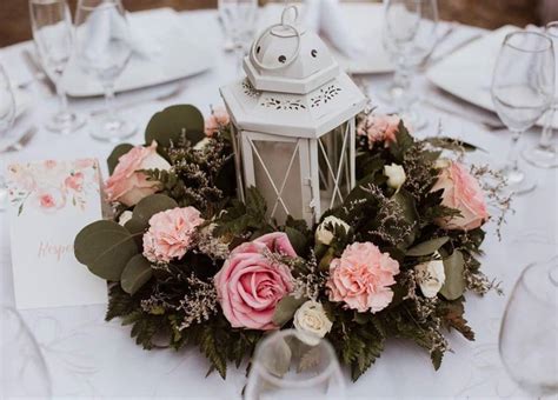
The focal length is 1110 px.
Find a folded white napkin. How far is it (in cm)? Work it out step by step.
Location: (118, 30)
Edges: (87, 25), (161, 48)
Apparent size = √((161 − 87)² + (48 − 25)²) = 77 px
Actual size ≈ 9.8 cm
Depth = focal length × actual size ÷ apparent size = 1110 × 9.8 ÷ 77 = 141.3 cm
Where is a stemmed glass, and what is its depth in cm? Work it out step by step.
Location: (523, 93)
Edges: (515, 192), (527, 32)
Apparent size = √((527 − 515)² + (192 − 32)²) = 160 px
Actual size ≈ 18.7 cm
Depth = focal length × actual size ÷ apparent size = 1110 × 18.7 ÷ 160 = 129.7 cm
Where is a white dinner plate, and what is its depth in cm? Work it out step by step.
Location: (148, 61)
Edges: (66, 90), (192, 39)
Apparent size = √((192 − 66)² + (90 − 39)²) = 136 px
Actual size ≈ 19.0 cm
Depth = focal length × actual size ÷ apparent size = 1110 × 19.0 ÷ 136 = 155.1 cm
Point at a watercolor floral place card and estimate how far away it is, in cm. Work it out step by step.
Location: (53, 232)
Edges: (52, 306), (53, 160)
Apparent size = √((53 − 52)² + (306 − 160)²) = 146 px
Actual size ≈ 15.4 cm
Depth = focal length × actual size ÷ apparent size = 1110 × 15.4 ÷ 146 = 117.1 cm
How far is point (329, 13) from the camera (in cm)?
154.0
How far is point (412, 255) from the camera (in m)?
1.12
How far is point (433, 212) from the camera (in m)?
1.14
